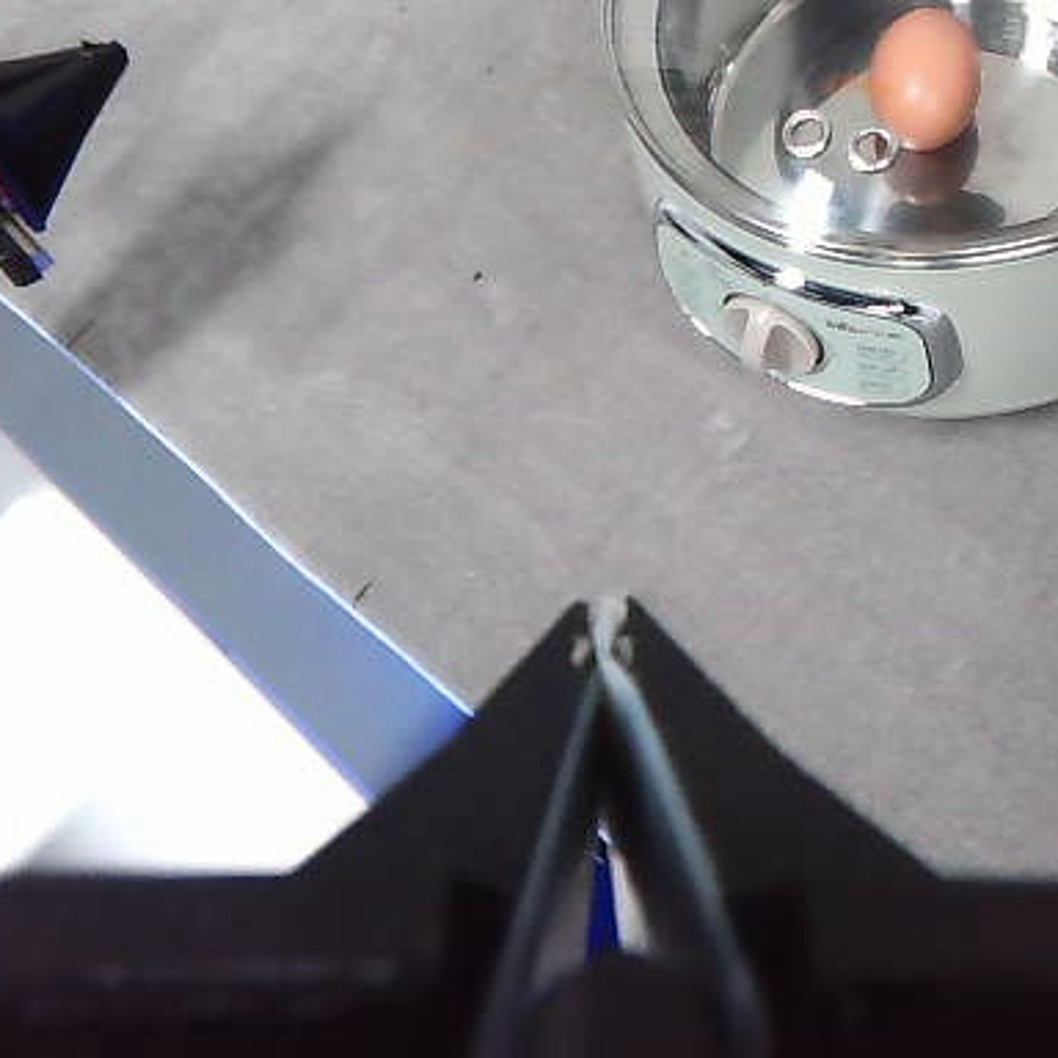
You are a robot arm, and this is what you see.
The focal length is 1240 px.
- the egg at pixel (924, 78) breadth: 4.1 cm.
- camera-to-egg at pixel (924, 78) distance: 44.7 cm.
